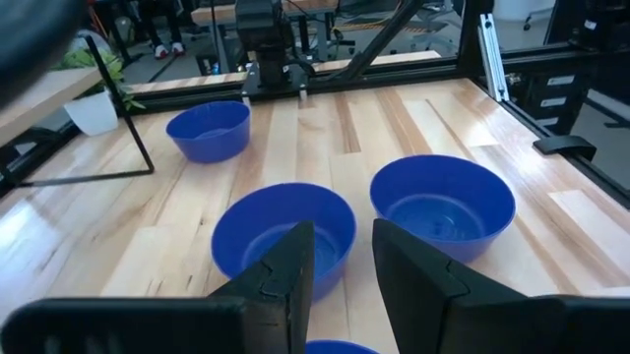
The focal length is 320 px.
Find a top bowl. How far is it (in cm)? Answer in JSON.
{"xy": [220, 142], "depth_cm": 44.3}
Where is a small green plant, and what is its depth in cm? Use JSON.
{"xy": [77, 59], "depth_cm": 51.0}
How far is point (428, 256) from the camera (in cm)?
7.7
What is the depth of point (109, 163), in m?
0.493
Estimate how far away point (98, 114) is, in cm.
56.3
